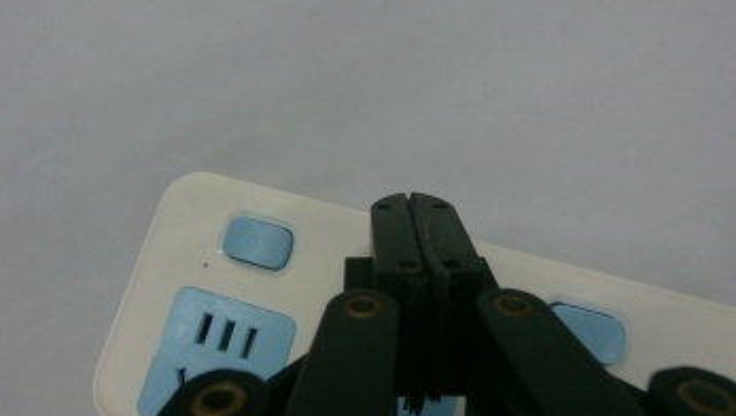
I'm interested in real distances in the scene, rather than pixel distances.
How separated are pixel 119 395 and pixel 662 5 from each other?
0.211 meters

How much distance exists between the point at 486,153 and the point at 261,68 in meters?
0.088

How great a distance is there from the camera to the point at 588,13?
0.534 ft

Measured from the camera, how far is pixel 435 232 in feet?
0.294

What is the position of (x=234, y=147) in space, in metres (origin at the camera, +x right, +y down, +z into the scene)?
(-0.047, -0.022, 0.164)

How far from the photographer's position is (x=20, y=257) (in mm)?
161

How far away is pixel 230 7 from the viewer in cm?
17.8

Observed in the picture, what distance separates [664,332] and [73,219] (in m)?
0.185

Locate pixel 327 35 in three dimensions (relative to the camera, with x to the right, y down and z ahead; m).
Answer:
(-0.015, -0.065, 0.171)

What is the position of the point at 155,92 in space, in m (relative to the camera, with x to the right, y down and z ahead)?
(-0.080, -0.044, 0.173)

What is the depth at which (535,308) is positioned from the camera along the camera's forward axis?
0.070m

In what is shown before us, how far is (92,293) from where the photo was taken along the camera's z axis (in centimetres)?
15.6

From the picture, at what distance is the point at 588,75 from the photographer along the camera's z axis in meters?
0.157

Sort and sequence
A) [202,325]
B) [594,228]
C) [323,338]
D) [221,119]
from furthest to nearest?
[221,119]
[594,228]
[202,325]
[323,338]

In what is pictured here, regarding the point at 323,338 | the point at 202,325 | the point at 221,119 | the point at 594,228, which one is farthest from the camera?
the point at 221,119

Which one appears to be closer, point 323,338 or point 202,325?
point 323,338

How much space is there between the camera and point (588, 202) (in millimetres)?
147

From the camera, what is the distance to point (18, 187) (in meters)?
0.168

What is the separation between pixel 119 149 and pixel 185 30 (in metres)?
0.053

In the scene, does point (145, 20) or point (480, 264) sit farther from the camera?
point (145, 20)

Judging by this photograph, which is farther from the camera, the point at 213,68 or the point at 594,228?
the point at 213,68

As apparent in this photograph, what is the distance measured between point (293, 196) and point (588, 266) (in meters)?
0.093
